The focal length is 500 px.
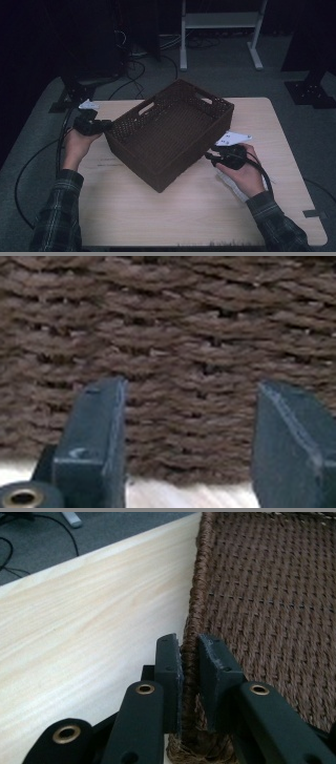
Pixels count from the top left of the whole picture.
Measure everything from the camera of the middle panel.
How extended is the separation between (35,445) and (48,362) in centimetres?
4.1

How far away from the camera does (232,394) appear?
0.544ft

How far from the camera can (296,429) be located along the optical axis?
0.081 metres

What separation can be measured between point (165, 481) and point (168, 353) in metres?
0.072

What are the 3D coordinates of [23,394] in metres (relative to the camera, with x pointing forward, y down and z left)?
(0.165, 0.004, 0.049)

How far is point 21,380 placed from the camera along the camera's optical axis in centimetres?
16.1

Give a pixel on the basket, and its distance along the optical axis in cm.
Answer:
(172, 279), 13.8 cm

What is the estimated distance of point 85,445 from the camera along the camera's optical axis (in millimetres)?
73

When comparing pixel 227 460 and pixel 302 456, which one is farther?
pixel 227 460

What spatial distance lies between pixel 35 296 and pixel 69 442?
0.252ft

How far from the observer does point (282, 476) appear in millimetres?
84

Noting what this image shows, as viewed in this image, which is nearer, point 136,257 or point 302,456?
point 302,456

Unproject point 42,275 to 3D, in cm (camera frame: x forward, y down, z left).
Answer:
(13.5, -2.9, 3.5)

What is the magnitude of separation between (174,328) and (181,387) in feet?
0.077

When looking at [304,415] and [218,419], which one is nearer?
[304,415]

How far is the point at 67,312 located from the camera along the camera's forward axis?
144 mm

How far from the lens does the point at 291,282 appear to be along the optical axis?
140mm

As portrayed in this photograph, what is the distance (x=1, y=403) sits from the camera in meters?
0.168
